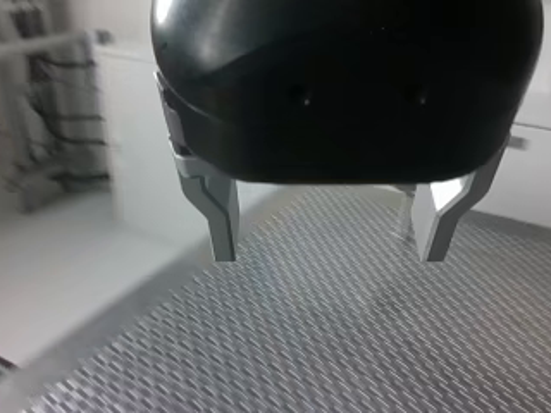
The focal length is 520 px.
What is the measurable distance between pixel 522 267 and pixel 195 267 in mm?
449

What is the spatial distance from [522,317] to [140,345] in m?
0.444

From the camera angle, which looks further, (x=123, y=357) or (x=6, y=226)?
(x=6, y=226)

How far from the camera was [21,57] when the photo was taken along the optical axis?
2496 millimetres

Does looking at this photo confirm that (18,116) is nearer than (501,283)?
No

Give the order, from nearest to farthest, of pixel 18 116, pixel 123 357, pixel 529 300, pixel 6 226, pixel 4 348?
pixel 123 357 < pixel 529 300 < pixel 4 348 < pixel 6 226 < pixel 18 116

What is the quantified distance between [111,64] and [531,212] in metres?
1.374

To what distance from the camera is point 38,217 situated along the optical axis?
2344 mm

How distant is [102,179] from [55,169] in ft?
0.720

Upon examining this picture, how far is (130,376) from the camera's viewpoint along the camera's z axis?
518 mm

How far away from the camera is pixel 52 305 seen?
1792mm

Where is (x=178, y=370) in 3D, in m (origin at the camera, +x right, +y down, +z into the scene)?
(-0.098, 0.165, 0.525)

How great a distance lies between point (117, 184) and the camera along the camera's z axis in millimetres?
2013

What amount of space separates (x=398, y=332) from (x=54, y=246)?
1.852 meters

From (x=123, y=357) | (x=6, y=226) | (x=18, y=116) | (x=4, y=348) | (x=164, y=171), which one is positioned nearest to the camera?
(x=123, y=357)

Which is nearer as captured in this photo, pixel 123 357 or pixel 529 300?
pixel 123 357

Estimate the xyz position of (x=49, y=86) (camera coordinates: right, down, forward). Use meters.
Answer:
(-1.105, -0.583, 2.618)

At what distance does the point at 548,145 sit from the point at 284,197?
679 mm

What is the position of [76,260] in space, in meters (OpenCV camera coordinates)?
(-0.767, 0.210, 2.042)

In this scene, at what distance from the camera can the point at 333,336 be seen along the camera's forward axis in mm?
577

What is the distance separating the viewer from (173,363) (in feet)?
1.753

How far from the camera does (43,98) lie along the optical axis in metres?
2.614

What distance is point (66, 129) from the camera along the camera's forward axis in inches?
106.71
